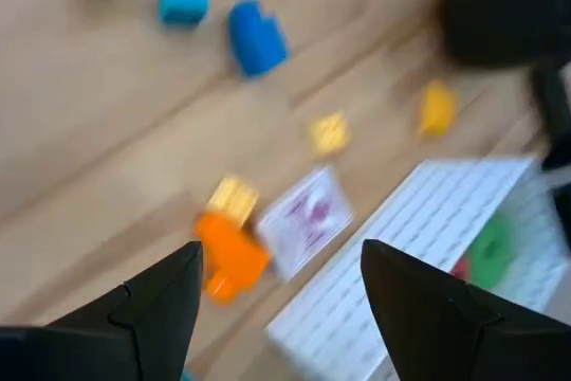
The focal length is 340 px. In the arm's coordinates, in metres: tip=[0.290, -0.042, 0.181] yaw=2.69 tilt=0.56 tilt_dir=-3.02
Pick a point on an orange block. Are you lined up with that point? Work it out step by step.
Orange block: pixel (228, 254)
Going straight down, the gripper lands at: (157, 206)
Gap right in the picture ≈ 0.050 m
Gap up in the picture ≈ -0.039 m
Picture right, in the arm's axes = (cos(yaw), sin(yaw)) = (cos(2.69), sin(2.69)) = (-0.900, 0.436)
Picture up, in the arm's axes = (-sin(yaw), cos(yaw)) = (-0.436, -0.900)
Move = gap right × picture right + gap up × picture up = 0.050 × (-0.900, 0.436) + (-0.039) × (-0.436, -0.900) = (-0.028, 0.057) m
Goal = tip + move = (0.290, -0.042) + (-0.028, 0.057) = (0.262, 0.015) m
Length of the move = √((-0.028)² + 0.057²) = 0.064 m
Lined up (within 0.02 m)? 0.064 ≥ 0.02, so no
